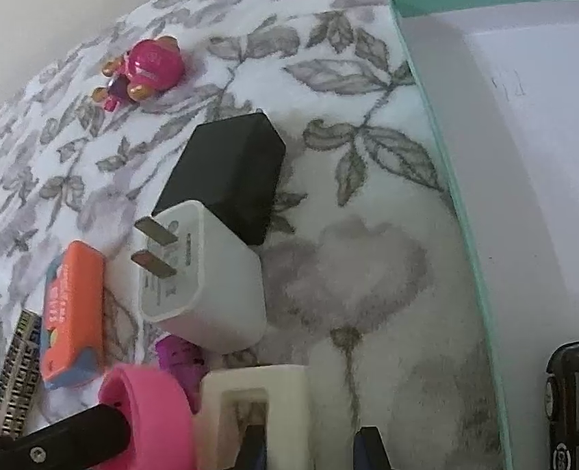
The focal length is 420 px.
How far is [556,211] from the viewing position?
5.01 inches

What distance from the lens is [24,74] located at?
53.6 centimetres

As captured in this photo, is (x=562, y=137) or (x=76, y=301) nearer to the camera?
(x=562, y=137)

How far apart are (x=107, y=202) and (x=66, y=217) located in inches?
1.75

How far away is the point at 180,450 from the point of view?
0.115m

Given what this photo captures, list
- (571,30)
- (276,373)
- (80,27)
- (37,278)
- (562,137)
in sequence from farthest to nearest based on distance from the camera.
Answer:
(80,27), (37,278), (571,30), (562,137), (276,373)

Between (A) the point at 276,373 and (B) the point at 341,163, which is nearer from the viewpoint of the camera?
(A) the point at 276,373

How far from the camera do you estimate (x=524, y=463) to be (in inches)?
3.72

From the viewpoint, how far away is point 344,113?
0.193 meters

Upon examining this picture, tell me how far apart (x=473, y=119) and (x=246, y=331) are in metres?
0.124

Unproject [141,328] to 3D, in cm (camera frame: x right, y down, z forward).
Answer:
(-6.9, 4.1, 18.2)

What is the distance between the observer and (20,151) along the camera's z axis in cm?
37.8

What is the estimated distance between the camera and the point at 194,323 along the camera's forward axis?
131 millimetres

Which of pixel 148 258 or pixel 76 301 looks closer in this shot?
pixel 148 258

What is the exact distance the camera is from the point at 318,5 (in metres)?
0.253

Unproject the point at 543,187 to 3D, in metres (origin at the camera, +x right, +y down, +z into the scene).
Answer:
(0.091, -0.022, 0.133)

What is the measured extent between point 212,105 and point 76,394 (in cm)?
17.7

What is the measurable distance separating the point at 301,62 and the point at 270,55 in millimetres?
27

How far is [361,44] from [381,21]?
0.074 ft

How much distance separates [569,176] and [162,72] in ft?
0.783

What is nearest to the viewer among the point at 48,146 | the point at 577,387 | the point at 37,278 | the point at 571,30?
the point at 577,387

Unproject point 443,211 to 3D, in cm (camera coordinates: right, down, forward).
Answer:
(5.6, -1.0, 14.8)

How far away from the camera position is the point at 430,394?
11.9 cm
